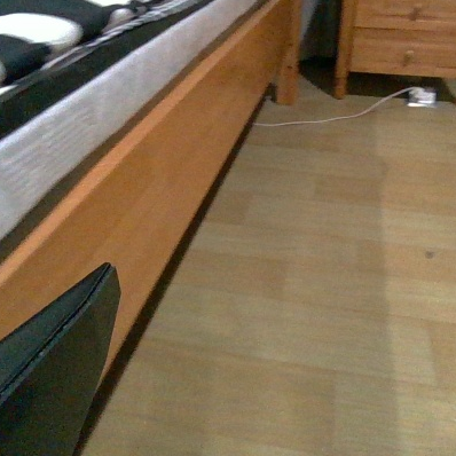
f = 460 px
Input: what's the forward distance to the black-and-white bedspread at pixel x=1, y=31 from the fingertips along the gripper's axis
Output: Around 27.7 cm
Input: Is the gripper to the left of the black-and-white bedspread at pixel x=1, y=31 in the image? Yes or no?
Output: No
